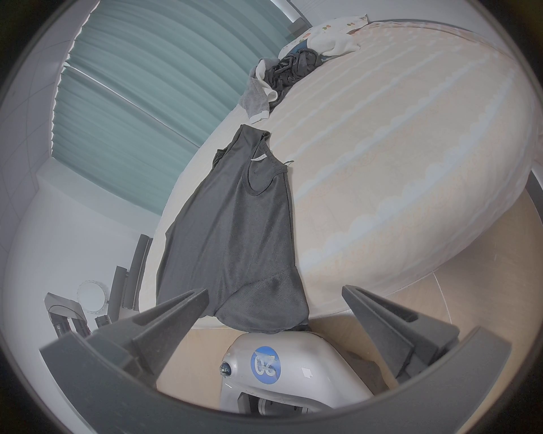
Please verify whether the lens is less than 6.8cm from the spot at x=323, y=169. Yes or no?
Answer: no
Let me know whether the spot at x=242, y=143 is farther from the camera than 21cm. Yes or no?
Answer: yes
What is the distance between the camera and the spot at x=229, y=251?
Answer: 22.0cm
